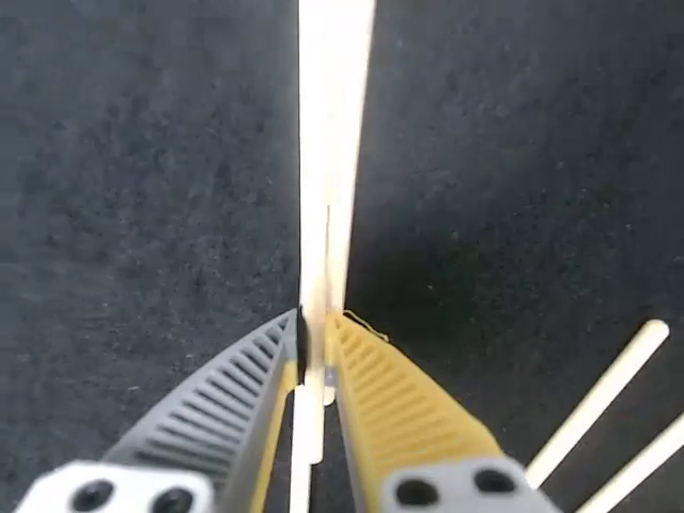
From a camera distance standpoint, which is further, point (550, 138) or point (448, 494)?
point (550, 138)

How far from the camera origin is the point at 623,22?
10.2cm

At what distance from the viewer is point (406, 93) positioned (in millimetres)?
108

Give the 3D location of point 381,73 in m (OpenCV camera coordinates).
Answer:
(0.011, -0.038, 0.106)

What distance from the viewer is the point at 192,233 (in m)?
0.120

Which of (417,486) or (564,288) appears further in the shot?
(564,288)

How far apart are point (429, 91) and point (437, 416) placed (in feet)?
0.223

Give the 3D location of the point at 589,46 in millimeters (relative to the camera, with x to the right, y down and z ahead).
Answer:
(55, -43, 104)

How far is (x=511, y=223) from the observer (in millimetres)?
120

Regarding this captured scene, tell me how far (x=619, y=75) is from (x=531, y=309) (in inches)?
2.32

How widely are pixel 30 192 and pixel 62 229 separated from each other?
11 millimetres

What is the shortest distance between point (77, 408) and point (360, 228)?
0.318 feet

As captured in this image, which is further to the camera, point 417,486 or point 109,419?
point 109,419

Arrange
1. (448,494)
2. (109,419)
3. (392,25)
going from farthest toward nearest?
(109,419) > (392,25) > (448,494)

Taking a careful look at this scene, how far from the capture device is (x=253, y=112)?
0.357 feet

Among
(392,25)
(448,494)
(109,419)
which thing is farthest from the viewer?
(109,419)

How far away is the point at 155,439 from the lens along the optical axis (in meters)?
0.084

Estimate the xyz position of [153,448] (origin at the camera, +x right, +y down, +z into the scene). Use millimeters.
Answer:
(-30, 33, 82)

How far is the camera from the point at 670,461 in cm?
14.9

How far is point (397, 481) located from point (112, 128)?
0.093 meters

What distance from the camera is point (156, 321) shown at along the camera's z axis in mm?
129

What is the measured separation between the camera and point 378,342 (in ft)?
0.371

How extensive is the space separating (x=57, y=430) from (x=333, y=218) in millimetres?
104
